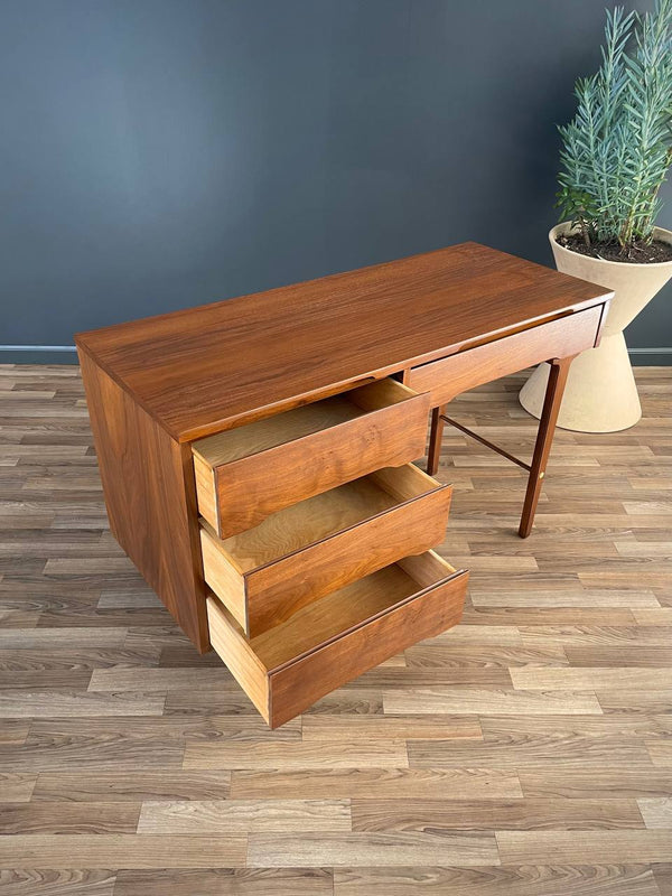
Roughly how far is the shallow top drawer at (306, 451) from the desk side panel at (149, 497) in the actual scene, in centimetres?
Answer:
Around 35.7 cm
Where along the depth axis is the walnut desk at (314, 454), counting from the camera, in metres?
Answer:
Around 1.805 m
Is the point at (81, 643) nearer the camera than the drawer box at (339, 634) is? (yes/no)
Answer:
No
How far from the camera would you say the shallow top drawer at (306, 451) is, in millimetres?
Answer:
Around 1792 mm
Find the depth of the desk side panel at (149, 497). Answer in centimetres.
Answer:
Around 198.2 cm
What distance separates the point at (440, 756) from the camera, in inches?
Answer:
Around 77.2 in
